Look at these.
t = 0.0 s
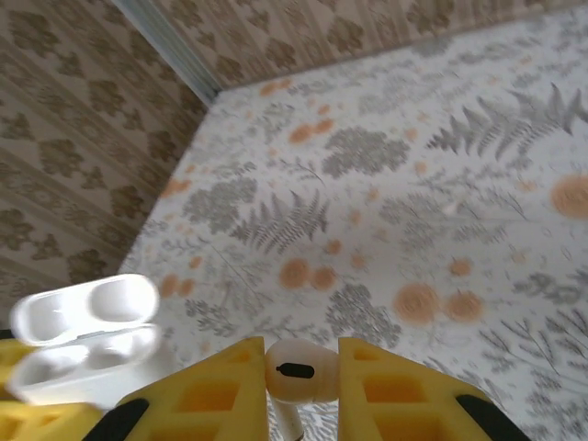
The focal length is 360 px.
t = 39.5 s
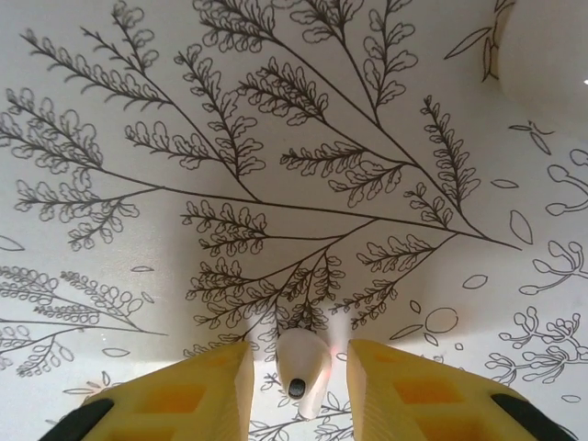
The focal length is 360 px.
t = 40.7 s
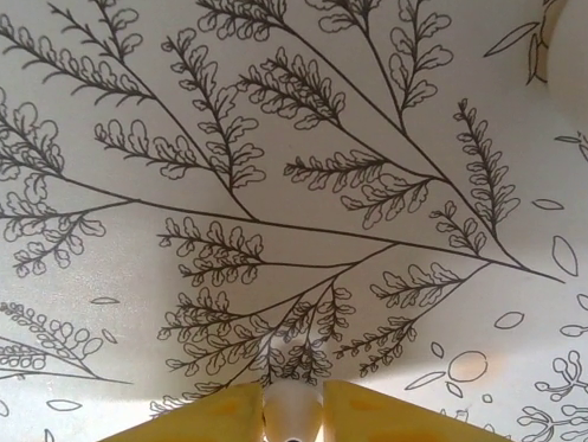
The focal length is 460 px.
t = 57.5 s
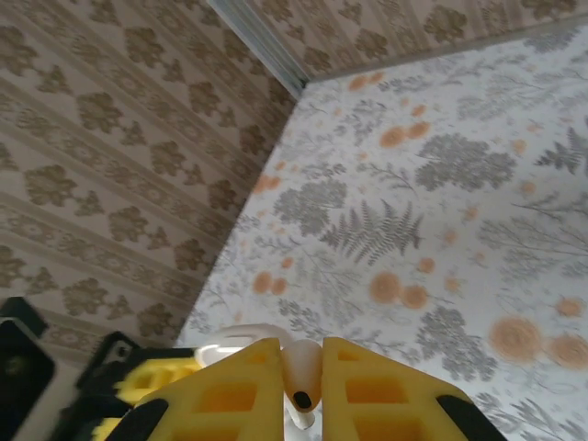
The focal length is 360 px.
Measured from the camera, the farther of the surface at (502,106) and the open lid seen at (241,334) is the surface at (502,106).
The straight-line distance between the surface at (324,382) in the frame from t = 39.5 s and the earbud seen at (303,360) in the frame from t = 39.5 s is 1.1 cm.
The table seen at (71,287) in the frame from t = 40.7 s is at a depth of 8.4 cm.
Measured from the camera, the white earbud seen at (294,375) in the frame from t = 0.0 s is 8.1 cm away.
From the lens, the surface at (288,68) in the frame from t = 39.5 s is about 6.8 cm away.
